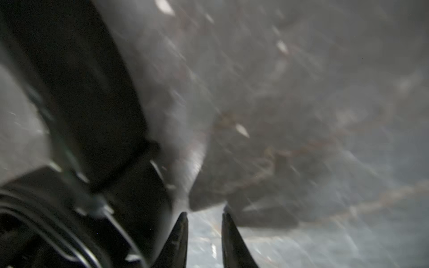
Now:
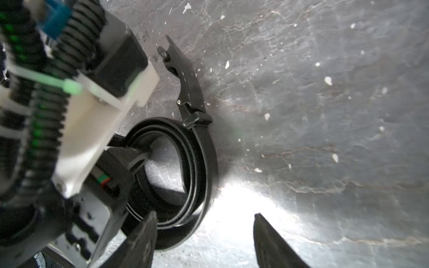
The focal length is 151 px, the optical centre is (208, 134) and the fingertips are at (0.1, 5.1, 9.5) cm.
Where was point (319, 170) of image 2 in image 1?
[232, 156]
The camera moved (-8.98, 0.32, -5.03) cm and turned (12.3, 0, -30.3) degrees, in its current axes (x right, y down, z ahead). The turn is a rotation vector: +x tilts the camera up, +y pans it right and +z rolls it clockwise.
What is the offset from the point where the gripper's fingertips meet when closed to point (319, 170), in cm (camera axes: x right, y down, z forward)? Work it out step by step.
In image 1: (232, 156)
Lens distortion: small
Without the rotation = (232, 156) rotated by (-12.3, 0, 30.3) degrees = (209, 199)
Disparity in x = 209 - 319 = -110 px
Pixels from centre = 209 - 208 = 1 px
Depth = (focal length × move right - pixels from centre × move ahead) / disparity = (151 × (-8.98) - 1 × (-5.03)) / (-110) = (-1355.98 - (-5.03)) / (-110) = -1350.95 / (-110) = 12.3 cm
Right of the camera ≈ 9.2 cm
Down from the camera ≈ 2.7 cm
From the fingertips = (right, down, depth) - fingertips = (9.2, 2.7, 12.3) - (0.1, 5.1, 9.5) = (9.1, -2.4, 2.8) cm
Would the fingertips close on that exact spot? no
